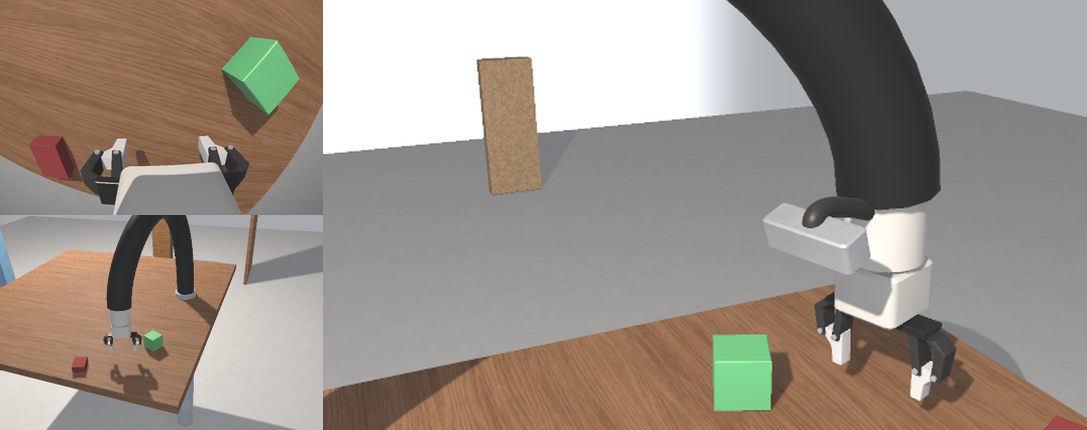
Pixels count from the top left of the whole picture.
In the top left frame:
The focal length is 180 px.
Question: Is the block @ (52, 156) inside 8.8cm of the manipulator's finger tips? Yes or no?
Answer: no

